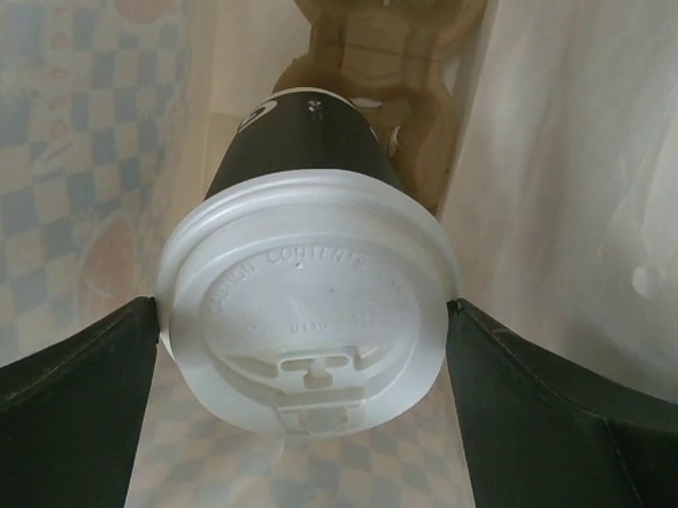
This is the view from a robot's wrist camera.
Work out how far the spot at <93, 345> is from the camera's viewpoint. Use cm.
10.4 centimetres from the camera.
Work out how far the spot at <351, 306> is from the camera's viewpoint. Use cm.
13.5 centimetres from the camera.
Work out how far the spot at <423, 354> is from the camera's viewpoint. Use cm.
14.5 centimetres from the camera.
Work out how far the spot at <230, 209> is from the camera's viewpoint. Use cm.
12.8 centimetres from the camera.
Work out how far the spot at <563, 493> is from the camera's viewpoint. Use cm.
7.8 centimetres from the camera.
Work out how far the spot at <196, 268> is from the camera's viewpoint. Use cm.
12.8 centimetres from the camera.
